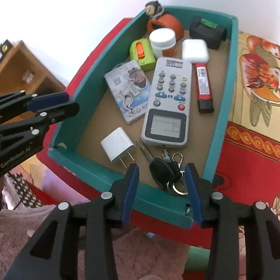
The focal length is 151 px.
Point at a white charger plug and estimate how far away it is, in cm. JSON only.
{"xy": [117, 148], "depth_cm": 16.9}
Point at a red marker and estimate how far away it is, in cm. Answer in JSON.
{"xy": [203, 86], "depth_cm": 18.8}
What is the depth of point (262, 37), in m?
0.23
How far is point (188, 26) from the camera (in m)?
0.24
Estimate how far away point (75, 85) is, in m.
0.23
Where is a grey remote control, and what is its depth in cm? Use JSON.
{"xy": [167, 101], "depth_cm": 18.1}
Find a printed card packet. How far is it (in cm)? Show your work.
Location: (128, 86)
Edge pixels: (114, 99), (148, 81)
Apparent size = √((148 - 114)² + (99 - 81)²) = 38 px
Real size ≈ 5.4 cm
Depth = focal length · real size / apparent size = 151 · 5.4 / 38 = 21.5 cm
